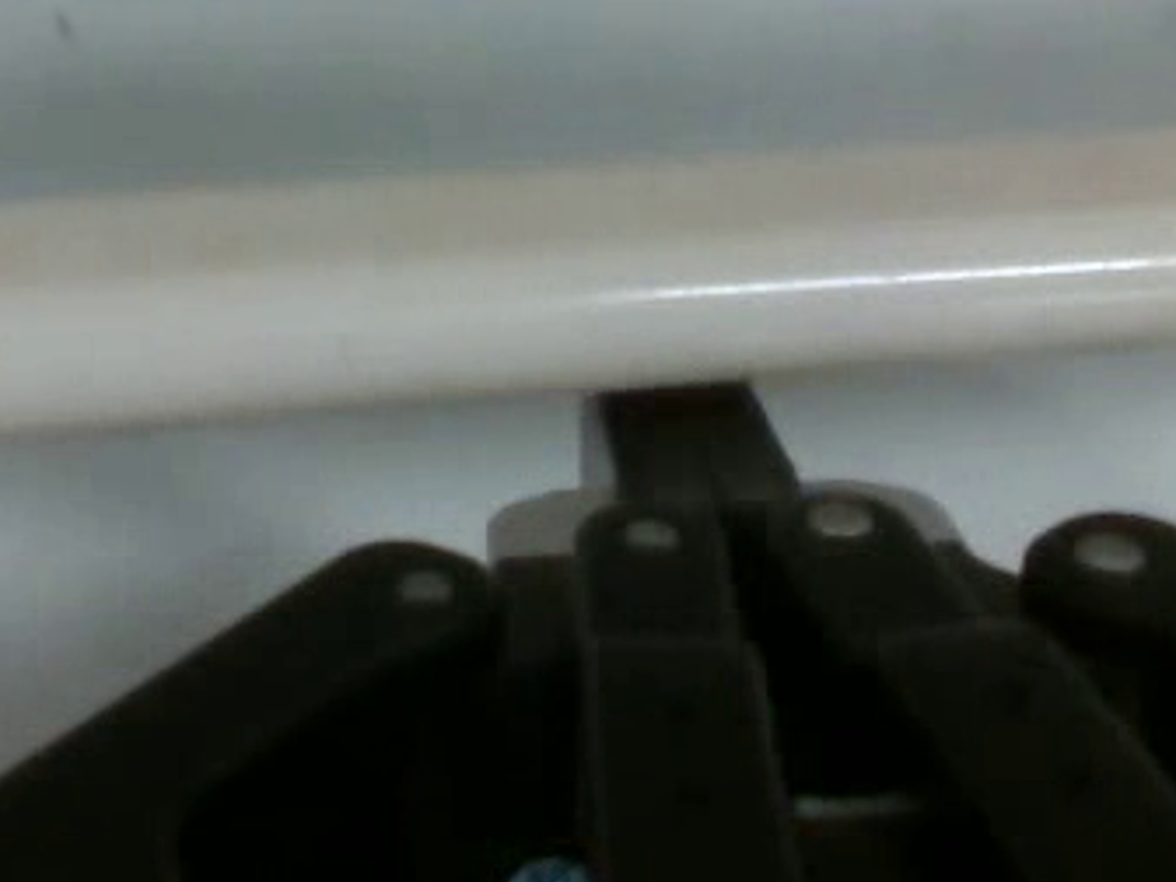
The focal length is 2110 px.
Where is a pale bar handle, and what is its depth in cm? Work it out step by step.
Pixel: (250, 309)
Edge pixels: (309, 186), (325, 403)
Span in pixels = √((325 - 309)² + (403 - 186)²) = 218 px
Actual span ≈ 1.7 cm
Distance = focal length × actual span / span in pixels = 2110 × 1.7 / 218 = 16.5 cm
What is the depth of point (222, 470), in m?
0.286
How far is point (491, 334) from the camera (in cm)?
16.4
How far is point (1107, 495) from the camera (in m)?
0.297
